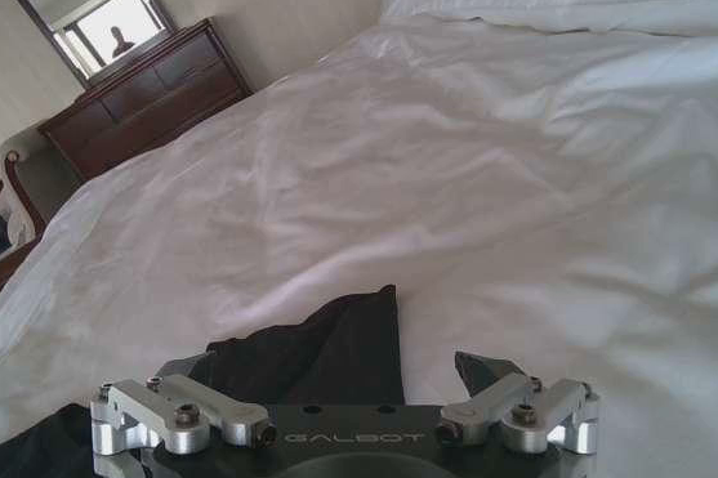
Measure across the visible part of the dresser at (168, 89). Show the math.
Actual size ≈ 112.3 cm
Opposite edges: (62, 153), (228, 54)
Size in the image = sqrt((228 - 62)^2 + (153 - 54)^2) = 193 px
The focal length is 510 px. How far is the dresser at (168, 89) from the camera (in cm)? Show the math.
Depth = focal length * actual size / size in the image = 510 * 112.3 / 193 = 296.8 cm
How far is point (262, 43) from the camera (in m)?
3.235
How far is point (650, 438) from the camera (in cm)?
20.4
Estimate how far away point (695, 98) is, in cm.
37.5
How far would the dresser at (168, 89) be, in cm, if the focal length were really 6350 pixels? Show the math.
Depth = focal length * actual size / size in the image = 6350 * 112.3 / 193 = 3694.8 cm
